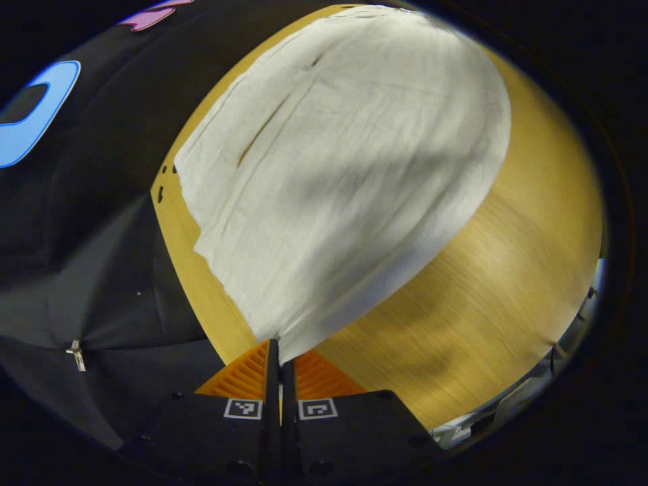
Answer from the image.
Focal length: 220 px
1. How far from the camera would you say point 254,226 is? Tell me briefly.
About 20.7 centimetres from the camera.
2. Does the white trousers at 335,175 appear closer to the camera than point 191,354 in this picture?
yes
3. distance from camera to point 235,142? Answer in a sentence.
Its depth is about 24.8 centimetres.
